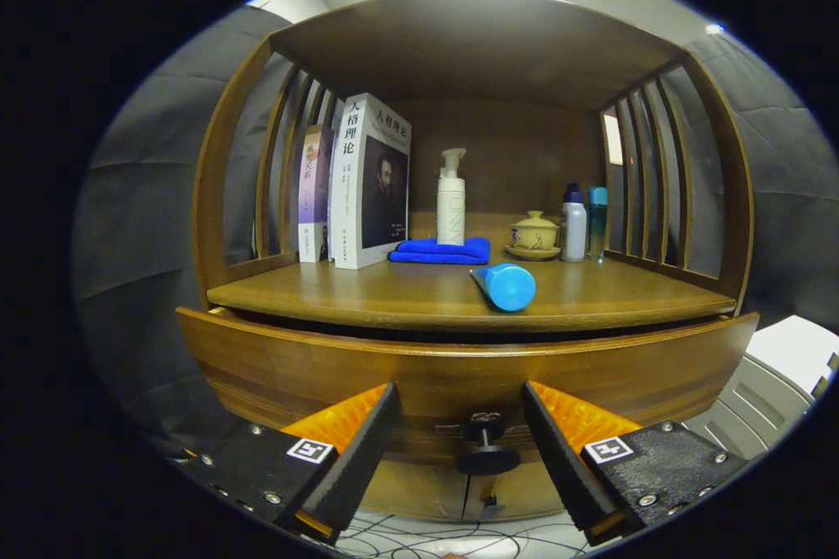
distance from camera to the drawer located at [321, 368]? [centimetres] approximately 13.9 centimetres
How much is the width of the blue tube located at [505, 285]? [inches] approximately 1.4 inches
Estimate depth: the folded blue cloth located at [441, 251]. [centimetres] approximately 36.7 centimetres
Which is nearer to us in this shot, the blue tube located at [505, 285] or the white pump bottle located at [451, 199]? the blue tube
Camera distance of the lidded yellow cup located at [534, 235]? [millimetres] approximately 386 millimetres
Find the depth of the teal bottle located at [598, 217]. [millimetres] approximately 403 millimetres
